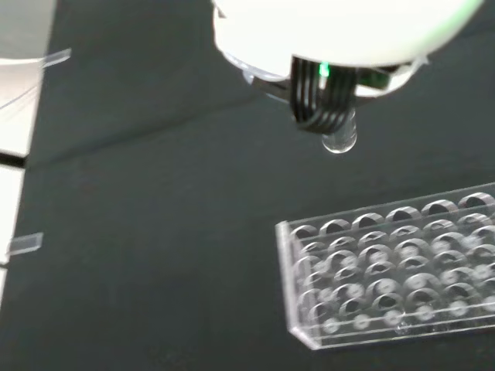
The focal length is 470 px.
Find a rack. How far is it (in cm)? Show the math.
Pixel: (394, 270)
Opposite edges: (384, 205), (401, 338)
Size in pixels = sqrt((401 - 384)^2 + (338 - 205)^2) = 134 px
True size ≈ 10.9 cm
Depth = focal length * true size / size in pixels = 470 * 10.9 / 134 = 38.2 cm
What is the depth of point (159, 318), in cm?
42.9
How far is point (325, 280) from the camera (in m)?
0.393
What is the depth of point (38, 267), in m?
0.501
